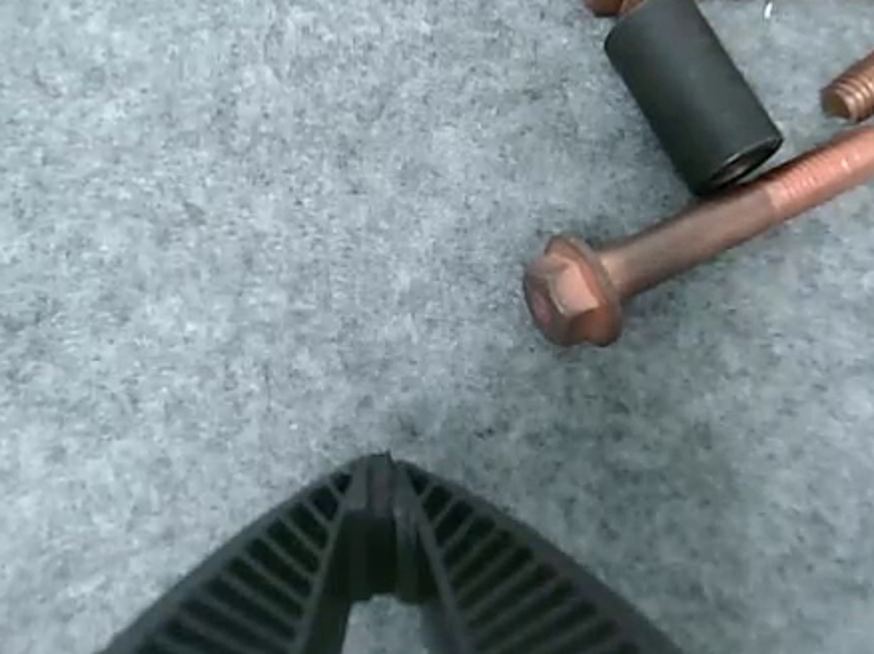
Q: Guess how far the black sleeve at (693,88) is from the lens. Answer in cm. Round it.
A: It's about 16 cm away.
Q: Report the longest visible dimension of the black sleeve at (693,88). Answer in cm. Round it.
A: It comes to about 4 cm.
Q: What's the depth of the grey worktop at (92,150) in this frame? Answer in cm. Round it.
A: That's 17 cm.
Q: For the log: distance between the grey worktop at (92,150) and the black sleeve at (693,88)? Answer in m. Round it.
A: approx 0.11 m
